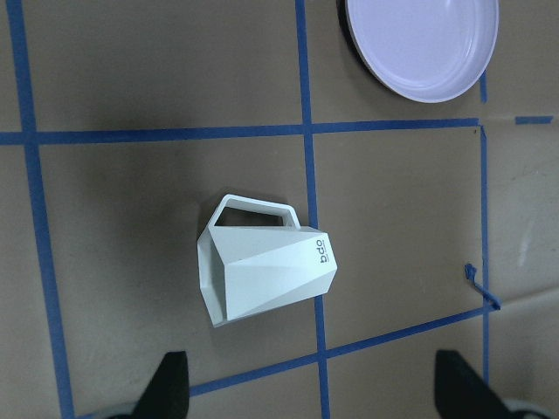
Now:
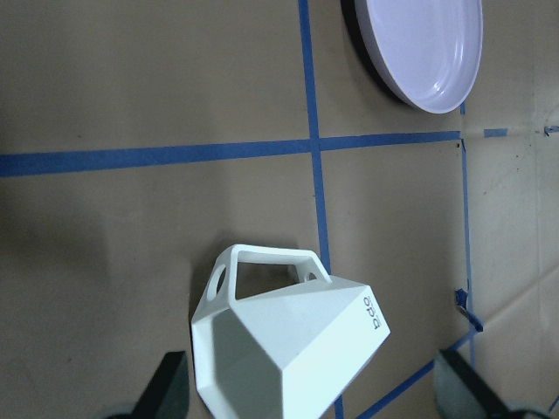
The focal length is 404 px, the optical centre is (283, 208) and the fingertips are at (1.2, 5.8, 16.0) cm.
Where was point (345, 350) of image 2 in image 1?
[287, 269]
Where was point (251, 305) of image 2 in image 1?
[223, 230]
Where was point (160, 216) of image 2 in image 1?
[179, 172]
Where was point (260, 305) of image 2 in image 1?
[230, 231]
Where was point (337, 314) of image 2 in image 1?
[286, 245]
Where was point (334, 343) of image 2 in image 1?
[277, 262]
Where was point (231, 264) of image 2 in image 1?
[220, 205]
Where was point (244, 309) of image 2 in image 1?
[216, 231]
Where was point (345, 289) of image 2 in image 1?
[304, 232]
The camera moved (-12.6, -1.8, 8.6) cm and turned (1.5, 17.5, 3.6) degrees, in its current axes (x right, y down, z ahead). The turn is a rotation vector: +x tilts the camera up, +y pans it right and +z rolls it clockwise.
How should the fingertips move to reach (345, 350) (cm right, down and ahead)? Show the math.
Same point in image 1: (287, 269)
Lens distortion: small
Corrected for the turn = (287, 269) rotated by (-1.5, -17.5, -3.6) degrees = (164, 286)
Disparity in x = 164 − 345 = -181 px
Pixels from centre = 164 − 283 = -119 px
Depth = (focal length × move right − pixels from centre × move ahead) / disparity = (404 × (-12.6) − (-119) × 8.6) / (-181) = (-5090.4 − (-1023.4)) / (-181) = -4067 / (-181) = 22.5 cm
Right of the camera = (x − centre x) × depth / focal length = (345 − 283) × 22.5 / 404 = 3.5 cm
Down from the camera = (y − centre y) × depth / focal length = (350 − 208) × 22.5 / 404 = 7.9 cm
From the fingertips = (right, down, depth) − fingertips = (3.5, 7.9, 22.5) − (1.2, 5.8, 16.0) = (2.3, 2.1, 6.5) cm
Between the fingers? no
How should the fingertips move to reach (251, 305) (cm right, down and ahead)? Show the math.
Same point in image 1: (223, 230)
Lens distortion: small
Corrected for the turn = (223, 230) rotated by (-1.5, -17.5, -3.6) degrees = (88, 252)
Disparity in x = 88 − 251 = -163 px
Pixels from centre = 88 − 283 = -195 px
Depth = (focal length × move right − pixels from centre × move ahead) / disparity = (404 × (-12.6) − (-195) × 8.6) / (-163) = (-5090.4 − (-1677)) / (-163) = -3413.4 / (-163) = 20.9 cm
Right of the camera = (x − centre x) × depth / focal length = (251 − 283) × 20.9 / 404 = -1.7 cm
Down from the camera = (y − centre y) × depth / focal length = (305 − 208) × 20.9 / 404 = 5.0 cm
From the fingertips = (right, down, depth) − fingertips = (-1.7, 5.0, 20.9) − (1.2, 5.8, 16.0) = (-2.9, -0.8, 4.9) cm
Between the fingers? no
